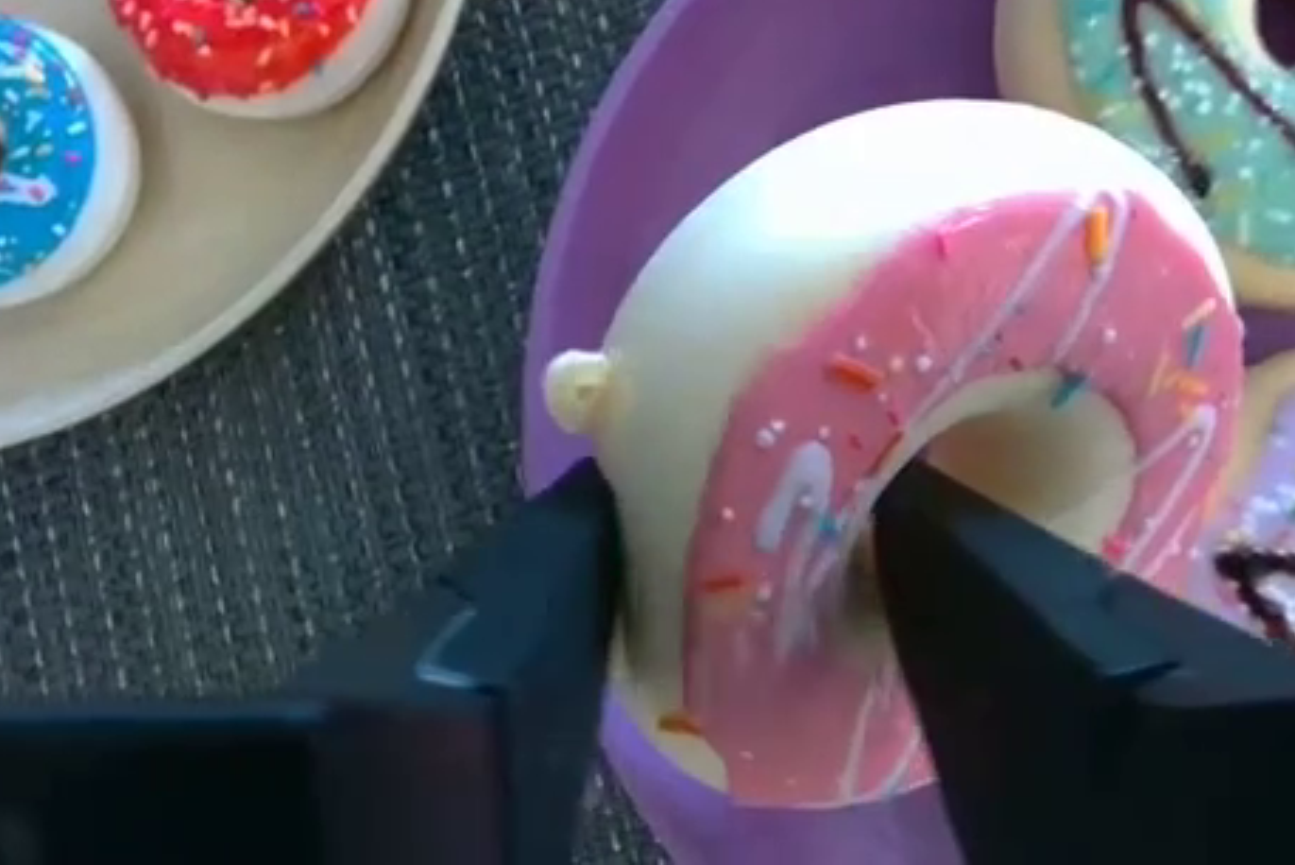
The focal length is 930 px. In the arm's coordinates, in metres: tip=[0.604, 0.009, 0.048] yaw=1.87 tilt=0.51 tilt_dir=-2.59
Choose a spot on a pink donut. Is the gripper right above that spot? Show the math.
Pink donut: pixel (939, 423)
Spot straight below the gripper: (768, 511)
Offset right in the image: about 0.018 m
Offset up in the image: about 0.009 m
Image right, in the arm's axes = (cos(yaw), sin(yaw)) = (cos(1.87), sin(1.87)) = (-0.295, 0.956)
Image up, in the arm's axes = (-sin(yaw), cos(yaw)) = (-0.956, -0.295)
Move = offset right * image right + offset up * image up = 0.018 * (-0.295, 0.956) + 0.009 * (-0.956, -0.295) = (-0.014, 0.015) m
Target = tip + move = (0.604, 0.009) + (-0.014, 0.015) = (0.590, 0.024) m
Length of the move = sqrt((-0.014)^2 + 0.015^2) = 0.021 m
Lined up (within 0.02 m)? 0.021 >= 0.02, so no
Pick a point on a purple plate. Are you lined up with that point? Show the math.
Purple plate: pixel (752, 55)
Spot straight below the gripper: (768, 511)
Offset right in the image: about -0.003 m
Offset up in the image: about 0.072 m
Image right, in the arm's axes = (cos(yaw), sin(yaw)) = (cos(1.87), sin(1.87)) = (-0.295, 0.956)
Image up, in the arm's axes = (-sin(yaw), cos(yaw)) = (-0.956, -0.295)
Move = offset right * image right + offset up * image up = -0.003 * (-0.295, 0.956) + 0.072 * (-0.956, -0.295) = (-0.068, -0.024) m
Target = tip + move = (0.604, 0.009) + (-0.068, -0.024) = (0.536, -0.015) m
Length of the move = sqrt((-0.068)^2 + (-0.024)^2) = 0.072 m
Lined up (within 0.02 m)? 0.072 >= 0.02, so no
